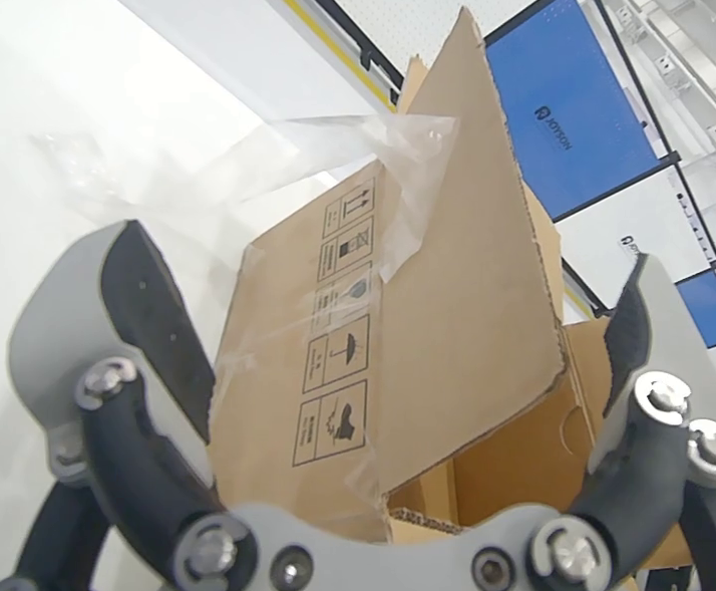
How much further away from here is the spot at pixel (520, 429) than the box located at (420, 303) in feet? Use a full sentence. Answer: Relative to the camera, the spot at pixel (520, 429) is deeper than the box located at (420, 303) by 0.9 feet.
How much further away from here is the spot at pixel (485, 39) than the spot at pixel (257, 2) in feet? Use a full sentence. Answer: Relative to the camera, the spot at pixel (485, 39) is deeper than the spot at pixel (257, 2) by 1.4 feet.
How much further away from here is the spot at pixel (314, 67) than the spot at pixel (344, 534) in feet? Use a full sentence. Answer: Relative to the camera, the spot at pixel (314, 67) is deeper than the spot at pixel (344, 534) by 5.8 feet.
